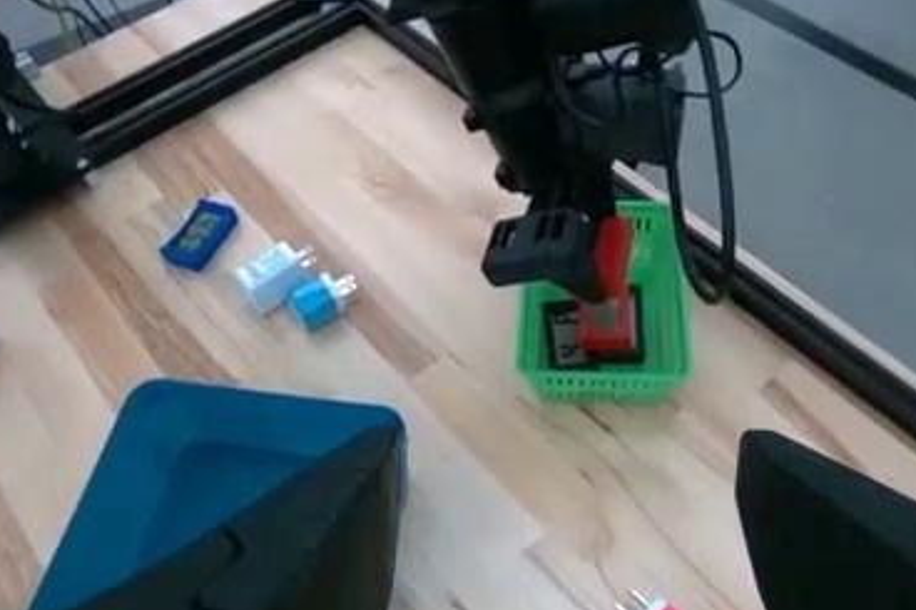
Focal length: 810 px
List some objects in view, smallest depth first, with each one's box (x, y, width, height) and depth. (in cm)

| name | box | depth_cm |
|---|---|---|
| white power adapter | [234, 242, 82, 74] | 61.1 |
| green plastic basket | [518, 202, 174, 201] | 63.0 |
| blue box | [159, 199, 80, 72] | 67.2 |

